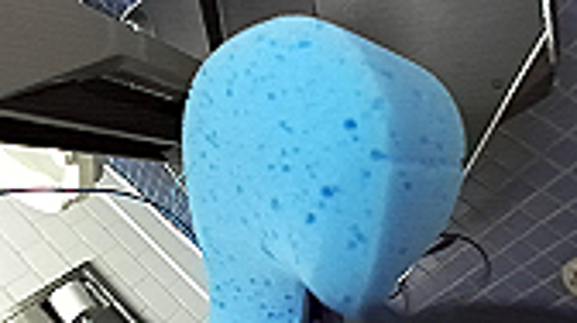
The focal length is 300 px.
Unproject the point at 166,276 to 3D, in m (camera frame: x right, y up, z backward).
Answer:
(-0.412, -0.407, -1.083)

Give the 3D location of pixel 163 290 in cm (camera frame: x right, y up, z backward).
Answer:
(-41.4, -44.6, -105.7)

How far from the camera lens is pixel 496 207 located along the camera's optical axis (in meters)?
0.643

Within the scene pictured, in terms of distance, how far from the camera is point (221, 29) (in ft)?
1.679

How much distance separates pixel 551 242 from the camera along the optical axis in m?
0.618

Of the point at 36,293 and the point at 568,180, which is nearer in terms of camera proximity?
the point at 568,180

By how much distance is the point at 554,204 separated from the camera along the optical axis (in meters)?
0.592

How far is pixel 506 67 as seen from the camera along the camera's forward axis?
311 mm

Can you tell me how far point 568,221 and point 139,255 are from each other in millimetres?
1210

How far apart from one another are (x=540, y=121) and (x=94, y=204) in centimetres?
133.5

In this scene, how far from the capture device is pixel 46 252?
964 millimetres

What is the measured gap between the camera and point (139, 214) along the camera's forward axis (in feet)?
3.890

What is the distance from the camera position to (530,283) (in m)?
0.663

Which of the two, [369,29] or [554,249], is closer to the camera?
[369,29]

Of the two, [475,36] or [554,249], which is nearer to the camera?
[475,36]

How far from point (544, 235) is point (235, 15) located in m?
0.749

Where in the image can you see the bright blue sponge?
(317, 163)

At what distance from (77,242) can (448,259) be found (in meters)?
1.142
